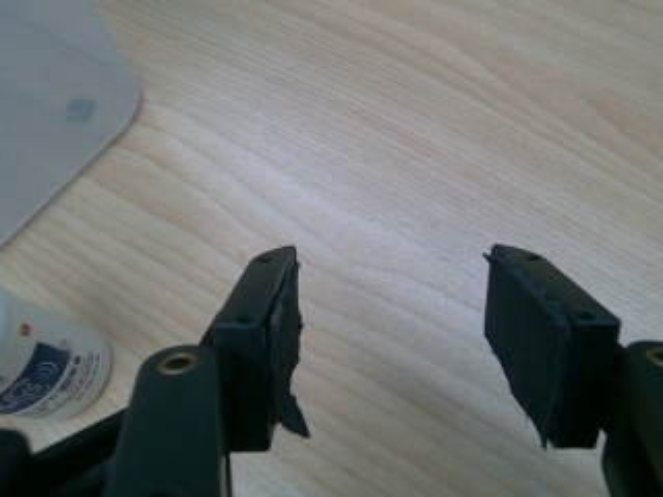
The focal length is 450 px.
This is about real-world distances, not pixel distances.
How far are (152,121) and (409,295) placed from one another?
0.132 meters

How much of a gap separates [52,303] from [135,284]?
3.0 centimetres

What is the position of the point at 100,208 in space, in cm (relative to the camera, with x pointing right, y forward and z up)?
(-9.0, 18.0, 1.6)

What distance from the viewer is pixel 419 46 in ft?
0.659

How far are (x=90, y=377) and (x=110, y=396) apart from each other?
1.2 centimetres

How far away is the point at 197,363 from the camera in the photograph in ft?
0.218

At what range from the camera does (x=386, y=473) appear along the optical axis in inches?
5.15

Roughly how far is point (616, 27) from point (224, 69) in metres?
0.178

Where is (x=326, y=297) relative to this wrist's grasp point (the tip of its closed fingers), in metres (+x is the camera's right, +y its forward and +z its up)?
(-0.016, 0.044, -0.010)

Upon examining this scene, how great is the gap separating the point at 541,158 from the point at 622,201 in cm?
3.3

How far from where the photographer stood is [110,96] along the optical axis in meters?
0.203

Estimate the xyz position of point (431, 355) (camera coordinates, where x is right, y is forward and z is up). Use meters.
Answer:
(0.033, 0.144, -0.034)

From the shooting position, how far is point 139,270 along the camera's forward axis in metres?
0.167

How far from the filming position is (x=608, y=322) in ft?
0.213

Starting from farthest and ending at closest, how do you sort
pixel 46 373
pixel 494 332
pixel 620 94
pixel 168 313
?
1. pixel 620 94
2. pixel 168 313
3. pixel 46 373
4. pixel 494 332

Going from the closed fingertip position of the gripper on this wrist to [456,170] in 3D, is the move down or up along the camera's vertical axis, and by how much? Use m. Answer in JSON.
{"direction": "up", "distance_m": 0.037}

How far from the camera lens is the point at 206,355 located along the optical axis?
0.068 metres

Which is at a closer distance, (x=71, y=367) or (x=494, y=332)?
(x=494, y=332)

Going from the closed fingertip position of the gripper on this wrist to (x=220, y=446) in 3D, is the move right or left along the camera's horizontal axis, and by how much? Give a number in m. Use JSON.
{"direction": "left", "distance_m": 0.028}

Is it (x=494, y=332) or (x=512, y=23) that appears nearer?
(x=494, y=332)

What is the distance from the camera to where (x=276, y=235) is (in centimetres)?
16.7

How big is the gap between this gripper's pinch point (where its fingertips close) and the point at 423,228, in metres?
0.056

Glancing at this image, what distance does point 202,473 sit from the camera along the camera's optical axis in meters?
0.048

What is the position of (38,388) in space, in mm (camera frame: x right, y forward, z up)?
(-78, 123, -37)

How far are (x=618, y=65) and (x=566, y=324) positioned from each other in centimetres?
17.4

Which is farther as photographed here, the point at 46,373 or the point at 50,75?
the point at 50,75

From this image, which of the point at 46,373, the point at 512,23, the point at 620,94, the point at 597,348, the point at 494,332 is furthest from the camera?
the point at 512,23
